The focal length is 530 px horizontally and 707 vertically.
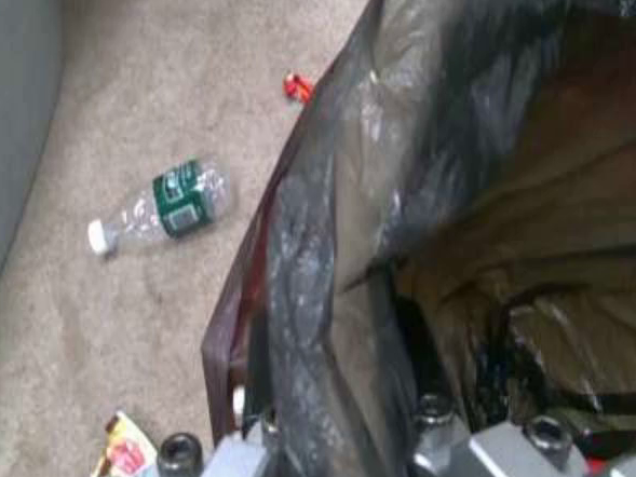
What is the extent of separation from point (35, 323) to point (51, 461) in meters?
0.16

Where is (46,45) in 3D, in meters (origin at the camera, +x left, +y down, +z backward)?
(0.430, -0.229, -0.834)

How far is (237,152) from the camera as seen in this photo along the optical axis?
0.76 meters

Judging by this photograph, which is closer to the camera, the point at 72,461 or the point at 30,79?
the point at 72,461

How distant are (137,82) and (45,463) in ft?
1.60

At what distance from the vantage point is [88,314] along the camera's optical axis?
668 mm

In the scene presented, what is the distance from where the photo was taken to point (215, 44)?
89.3 centimetres

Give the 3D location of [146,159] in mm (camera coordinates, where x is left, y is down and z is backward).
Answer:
(256, -88, -792)

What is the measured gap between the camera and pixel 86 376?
62.5 cm

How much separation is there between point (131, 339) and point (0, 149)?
273mm

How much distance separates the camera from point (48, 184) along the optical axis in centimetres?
79.3

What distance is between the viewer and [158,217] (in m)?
0.67

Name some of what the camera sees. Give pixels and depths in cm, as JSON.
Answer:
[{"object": "bottle", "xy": [164, 205], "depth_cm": 66.9}]

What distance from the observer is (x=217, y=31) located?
0.91m

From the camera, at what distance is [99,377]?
621 mm

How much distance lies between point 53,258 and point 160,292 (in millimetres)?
178

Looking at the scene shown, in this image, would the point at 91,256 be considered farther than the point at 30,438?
Yes
